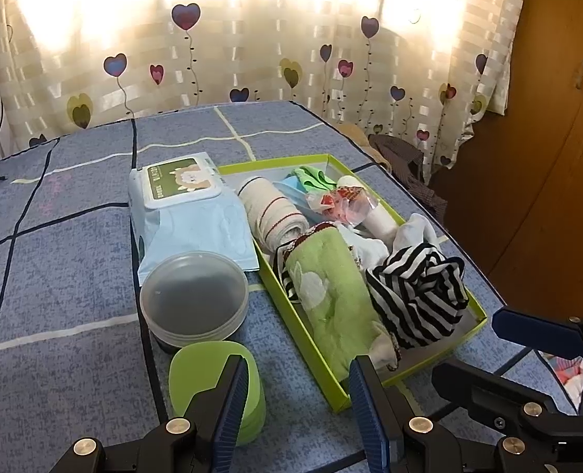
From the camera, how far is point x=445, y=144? 93.1 centimeters.
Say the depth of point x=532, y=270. 80.5 centimeters, roughly.
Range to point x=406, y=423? Somewhere near 7.0 centimeters.
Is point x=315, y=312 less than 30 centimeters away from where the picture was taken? Yep
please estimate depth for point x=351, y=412 About 19.5 centimeters from the camera.
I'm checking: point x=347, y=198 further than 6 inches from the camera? Yep
